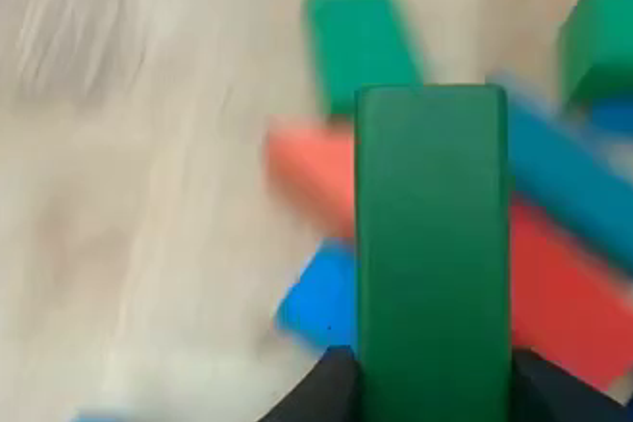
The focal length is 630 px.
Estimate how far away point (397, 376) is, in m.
0.10
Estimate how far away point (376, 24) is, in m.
0.19
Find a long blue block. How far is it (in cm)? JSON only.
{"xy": [599, 207], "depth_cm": 18.0}
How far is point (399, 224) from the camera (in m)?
0.10
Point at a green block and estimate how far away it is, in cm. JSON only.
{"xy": [431, 130], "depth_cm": 9.7}
